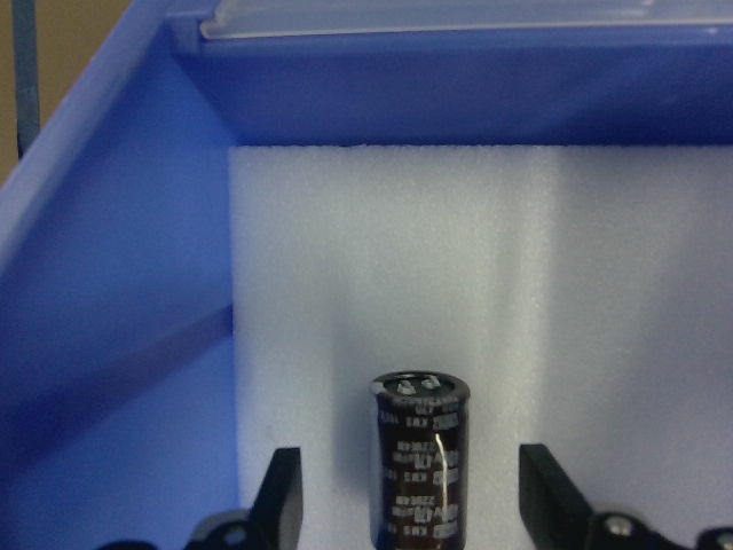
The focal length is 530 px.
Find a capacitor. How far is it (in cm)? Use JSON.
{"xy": [418, 472], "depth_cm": 15.1}
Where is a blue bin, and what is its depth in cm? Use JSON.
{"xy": [118, 446], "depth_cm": 13.0}
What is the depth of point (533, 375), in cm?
18.1
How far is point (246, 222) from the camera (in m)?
0.187
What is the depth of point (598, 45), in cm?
12.0
